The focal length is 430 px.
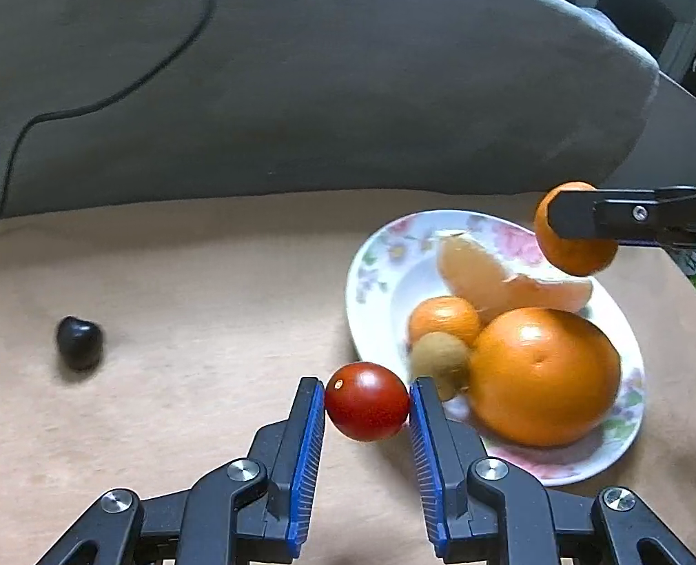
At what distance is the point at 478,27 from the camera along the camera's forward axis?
0.780 feet

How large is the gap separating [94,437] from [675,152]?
682mm

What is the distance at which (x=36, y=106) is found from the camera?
0.578 feet

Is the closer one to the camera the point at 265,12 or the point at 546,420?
the point at 546,420

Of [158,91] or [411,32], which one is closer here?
[158,91]

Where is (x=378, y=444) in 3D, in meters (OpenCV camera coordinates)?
(0.013, 0.073, 0.180)

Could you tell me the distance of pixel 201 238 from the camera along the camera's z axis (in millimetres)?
243

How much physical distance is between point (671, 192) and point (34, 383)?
0.266m

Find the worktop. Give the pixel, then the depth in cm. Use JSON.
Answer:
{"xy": [31, 443], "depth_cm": 13.4}

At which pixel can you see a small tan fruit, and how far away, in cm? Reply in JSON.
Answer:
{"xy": [439, 356], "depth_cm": 17.4}

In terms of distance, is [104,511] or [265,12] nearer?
[104,511]

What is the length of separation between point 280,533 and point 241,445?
10.6cm

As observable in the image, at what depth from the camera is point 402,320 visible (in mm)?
221

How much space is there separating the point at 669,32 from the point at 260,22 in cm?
197.9

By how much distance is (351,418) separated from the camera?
0.114 metres

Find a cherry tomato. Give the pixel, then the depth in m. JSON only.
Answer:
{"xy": [368, 401], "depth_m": 0.113}

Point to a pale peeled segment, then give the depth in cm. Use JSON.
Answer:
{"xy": [506, 281], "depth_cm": 22.1}

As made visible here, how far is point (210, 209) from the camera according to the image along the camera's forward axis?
0.864 feet

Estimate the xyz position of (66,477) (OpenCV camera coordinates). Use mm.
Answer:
(-115, 78, 131)

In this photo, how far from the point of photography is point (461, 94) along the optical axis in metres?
0.277

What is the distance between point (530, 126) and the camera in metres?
0.320
